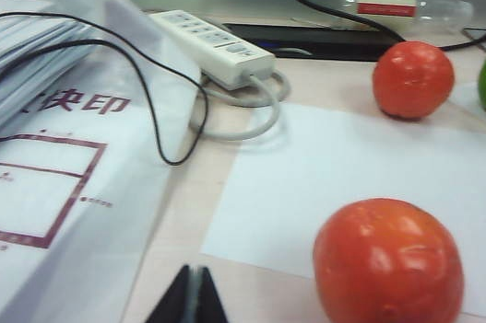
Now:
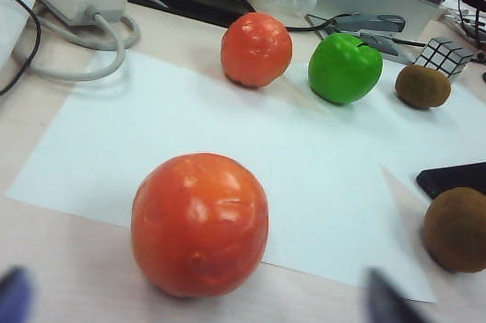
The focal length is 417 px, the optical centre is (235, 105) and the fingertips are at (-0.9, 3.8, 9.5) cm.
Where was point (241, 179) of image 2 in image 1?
[422, 224]
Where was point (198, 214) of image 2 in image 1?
[382, 264]
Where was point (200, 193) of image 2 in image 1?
[380, 242]
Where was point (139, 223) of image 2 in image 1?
[323, 274]
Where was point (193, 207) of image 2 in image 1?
[375, 257]
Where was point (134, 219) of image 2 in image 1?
[316, 270]
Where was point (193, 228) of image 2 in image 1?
[379, 279]
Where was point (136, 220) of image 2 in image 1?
[318, 271]
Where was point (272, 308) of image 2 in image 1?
out of view
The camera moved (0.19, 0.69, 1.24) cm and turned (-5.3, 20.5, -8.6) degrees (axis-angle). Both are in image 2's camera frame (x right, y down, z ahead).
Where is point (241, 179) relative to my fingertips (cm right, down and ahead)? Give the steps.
Same point in image 1: (422, 224)
Lens distortion: small, but the parallax is too slight for a reliable depth
Estimated depth ≈ 22.3 cm
Right of the camera = (x - centre x) · depth / focal length = (241 - 235) · 22.3 / 417 = 0.3 cm
Down from the camera = (y - centre y) · depth / focal length = (179 - 105) · 22.3 / 417 = 4.0 cm
Offset = (right, down, depth) - fingertips = (0.3, 4.0, 22.3) - (-0.9, 3.8, 9.5) = (1.2, 0.2, 12.8) cm
Between the fingers? no
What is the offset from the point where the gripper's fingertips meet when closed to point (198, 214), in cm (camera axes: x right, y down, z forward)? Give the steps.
Same point in image 1: (382, 264)
Lens distortion: small
With the camera's turn undone = (382, 264) rotated by (5.3, -20.5, 8.6) degrees = (205, 222)
Disparity in y = 222 - 214 = 8 px, too small to triangulate
Estimated depth ≈ 19.9 cm
Right of the camera = (x - centre x) · depth / focal length = (198 - 235) · 19.9 / 417 = -1.8 cm
Down from the camera = (y - centre y) · depth / focal length = (214 - 105) · 19.9 / 417 = 5.2 cm
Offset = (right, down, depth) - fingertips = (-1.8, 5.2, 19.9) - (-0.9, 3.8, 9.5) = (-0.9, 1.4, 10.4) cm
Between the fingers? no
